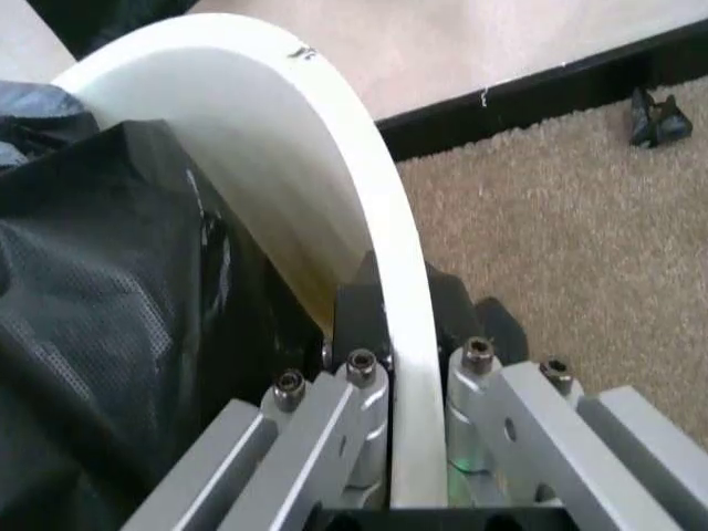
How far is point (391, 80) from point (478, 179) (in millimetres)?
127

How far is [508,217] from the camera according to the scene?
37.6 cm

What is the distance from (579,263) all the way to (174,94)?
35.0 centimetres

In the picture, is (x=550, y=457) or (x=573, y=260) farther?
(x=573, y=260)

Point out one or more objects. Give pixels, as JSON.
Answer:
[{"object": "bag", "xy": [111, 310]}]

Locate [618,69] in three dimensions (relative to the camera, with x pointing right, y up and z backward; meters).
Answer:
(0.268, 0.149, -0.361)

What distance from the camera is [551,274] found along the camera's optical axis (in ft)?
1.127

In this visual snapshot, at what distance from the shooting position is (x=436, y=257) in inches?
15.16

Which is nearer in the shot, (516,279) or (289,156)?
(289,156)

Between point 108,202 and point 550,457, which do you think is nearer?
point 550,457

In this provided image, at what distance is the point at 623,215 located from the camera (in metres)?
0.344

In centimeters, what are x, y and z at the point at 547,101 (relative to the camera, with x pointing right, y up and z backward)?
(20.8, 13.3, -38.4)

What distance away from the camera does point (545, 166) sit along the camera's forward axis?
1.256 feet

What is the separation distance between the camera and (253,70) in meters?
0.129

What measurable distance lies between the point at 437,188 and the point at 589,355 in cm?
19.4

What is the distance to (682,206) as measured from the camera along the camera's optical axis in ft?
1.090

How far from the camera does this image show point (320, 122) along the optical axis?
0.120 m

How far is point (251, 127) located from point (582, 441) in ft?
0.454
